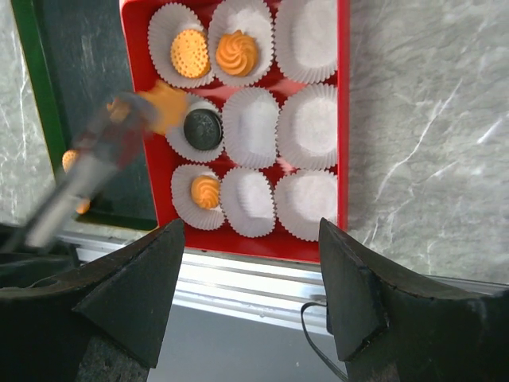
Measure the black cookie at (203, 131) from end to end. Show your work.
True span: about 4.4 cm
Opposite edges: (203, 109), (203, 150)
Span in the image = 150 - 109 = 41 px
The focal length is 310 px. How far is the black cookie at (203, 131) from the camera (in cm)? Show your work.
Depth = focal length * true span / span in the image = 310 * 4.4 / 41 = 33.3 cm
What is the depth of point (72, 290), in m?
0.067
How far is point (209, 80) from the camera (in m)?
0.323
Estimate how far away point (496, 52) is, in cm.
25.0
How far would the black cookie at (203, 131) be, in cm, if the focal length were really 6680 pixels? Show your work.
Depth = focal length * true span / span in the image = 6680 * 4.4 / 41 = 716.9 cm
